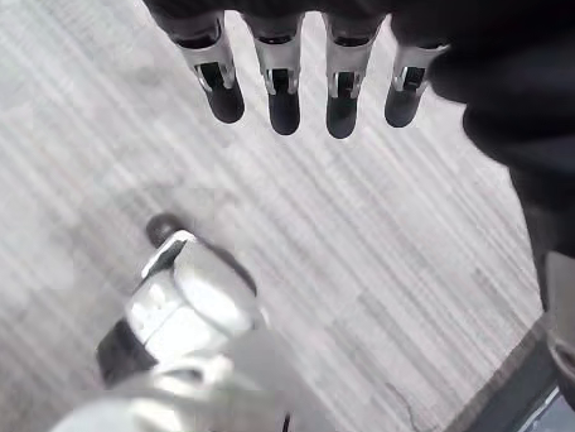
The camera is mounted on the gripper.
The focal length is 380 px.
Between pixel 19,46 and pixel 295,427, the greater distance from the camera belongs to pixel 19,46.
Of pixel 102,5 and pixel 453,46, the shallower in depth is pixel 453,46.
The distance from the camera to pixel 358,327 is 583 mm.
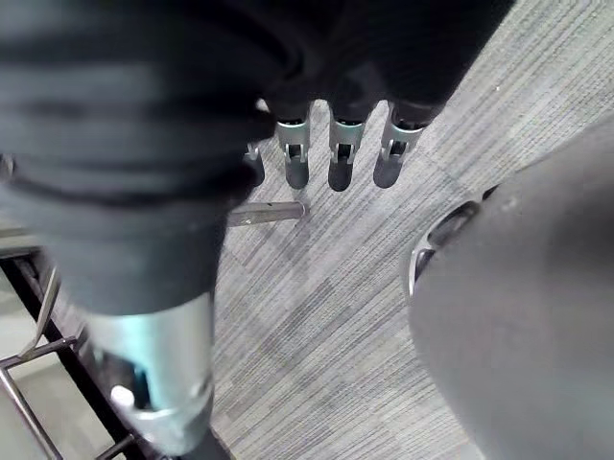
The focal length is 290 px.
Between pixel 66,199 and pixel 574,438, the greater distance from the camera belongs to pixel 574,438.
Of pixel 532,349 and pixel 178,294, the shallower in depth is pixel 178,294.
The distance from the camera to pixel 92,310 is 65 mm.
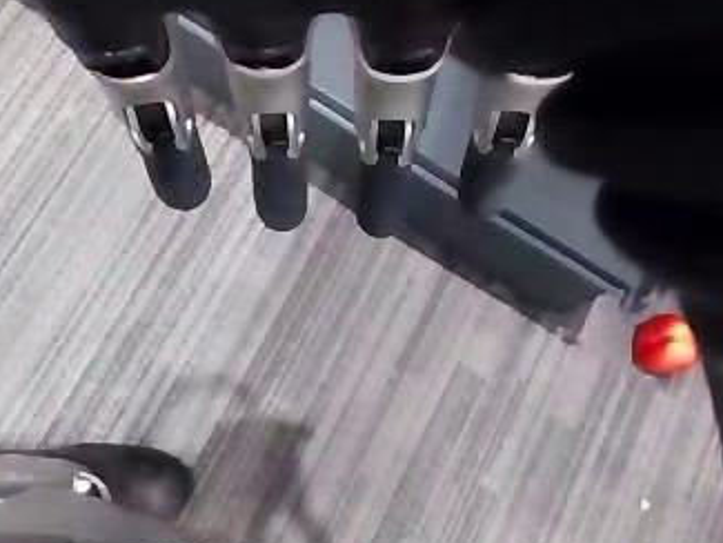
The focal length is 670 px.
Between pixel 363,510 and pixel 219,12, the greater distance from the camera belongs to pixel 363,510.
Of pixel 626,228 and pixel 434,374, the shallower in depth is pixel 626,228.
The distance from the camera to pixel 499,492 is 645 mm.
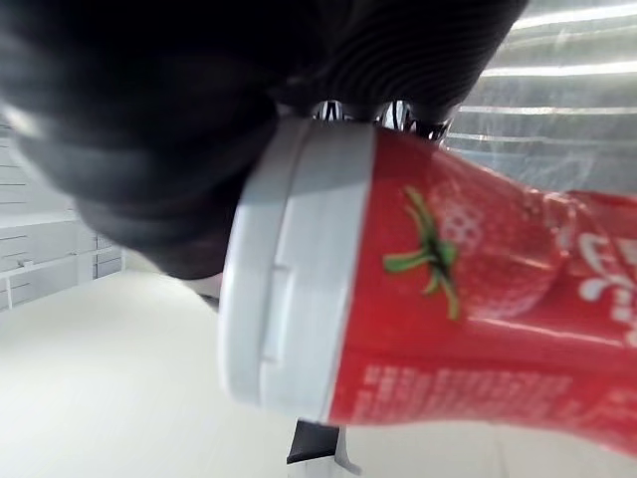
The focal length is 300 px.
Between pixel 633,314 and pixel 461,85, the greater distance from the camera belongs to pixel 461,85.
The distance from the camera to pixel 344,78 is 76 mm.
